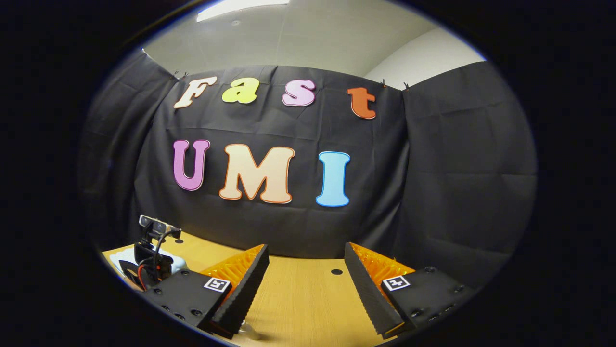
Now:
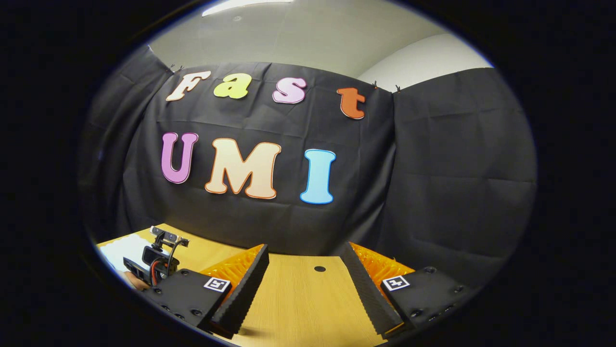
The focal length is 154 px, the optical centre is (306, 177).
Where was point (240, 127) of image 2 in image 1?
[252, 132]
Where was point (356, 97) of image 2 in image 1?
[366, 97]
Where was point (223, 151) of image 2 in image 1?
[236, 157]
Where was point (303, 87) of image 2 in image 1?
[312, 89]
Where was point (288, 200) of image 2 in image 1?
[304, 204]
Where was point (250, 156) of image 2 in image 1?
[263, 161]
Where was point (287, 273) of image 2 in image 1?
[303, 276]
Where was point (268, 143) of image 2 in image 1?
[281, 147]
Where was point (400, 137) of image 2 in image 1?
[413, 135]
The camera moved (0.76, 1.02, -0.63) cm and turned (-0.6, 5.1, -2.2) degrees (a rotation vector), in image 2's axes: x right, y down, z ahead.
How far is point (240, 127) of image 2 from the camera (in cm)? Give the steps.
Match in image 1: (252, 132)
Lens distortion: too large to triangulate
Estimated depth ≈ 70.4 cm
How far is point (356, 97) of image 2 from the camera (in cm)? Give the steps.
Match in image 1: (366, 97)
Lens distortion: too large to triangulate
Estimated depth ≈ 88.2 cm
